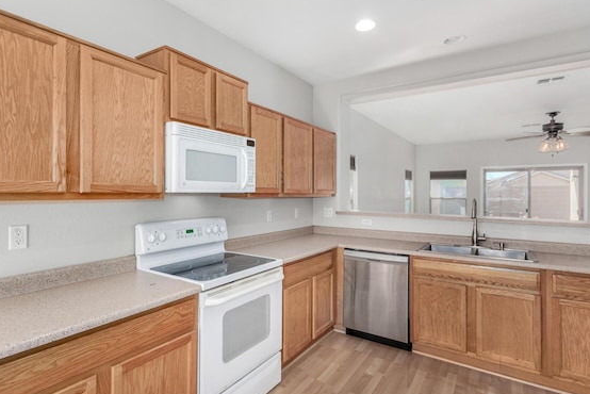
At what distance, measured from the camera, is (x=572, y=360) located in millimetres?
2186

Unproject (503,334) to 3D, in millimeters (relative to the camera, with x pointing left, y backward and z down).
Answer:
(-1562, -2397, 1038)

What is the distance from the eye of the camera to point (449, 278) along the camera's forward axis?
2587mm

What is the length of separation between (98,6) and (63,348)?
1822 mm

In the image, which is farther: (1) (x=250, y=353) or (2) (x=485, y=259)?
(2) (x=485, y=259)

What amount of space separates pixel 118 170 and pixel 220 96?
2.84 ft

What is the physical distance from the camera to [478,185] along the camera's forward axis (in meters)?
6.21

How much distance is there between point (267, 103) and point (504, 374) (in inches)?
120

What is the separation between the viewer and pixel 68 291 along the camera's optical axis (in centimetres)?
153

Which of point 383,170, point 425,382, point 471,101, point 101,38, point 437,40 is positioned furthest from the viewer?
point 383,170

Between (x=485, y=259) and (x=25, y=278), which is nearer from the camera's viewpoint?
(x=25, y=278)

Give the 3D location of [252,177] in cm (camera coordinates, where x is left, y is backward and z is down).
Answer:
(32, -236, -15)

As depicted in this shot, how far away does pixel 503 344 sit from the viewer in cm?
240

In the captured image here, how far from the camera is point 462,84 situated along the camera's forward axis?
307 cm

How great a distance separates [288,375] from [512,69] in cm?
318

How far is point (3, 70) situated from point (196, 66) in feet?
3.21

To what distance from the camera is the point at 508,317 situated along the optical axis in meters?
2.38

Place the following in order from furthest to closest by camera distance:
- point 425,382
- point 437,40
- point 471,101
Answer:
point 471,101 → point 437,40 → point 425,382

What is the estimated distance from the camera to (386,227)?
11.4ft

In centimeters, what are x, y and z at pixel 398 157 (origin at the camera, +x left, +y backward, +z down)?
(-202, -623, -78)

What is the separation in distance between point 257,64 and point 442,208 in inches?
195

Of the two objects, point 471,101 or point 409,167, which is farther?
point 409,167

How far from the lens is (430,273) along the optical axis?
2664 mm
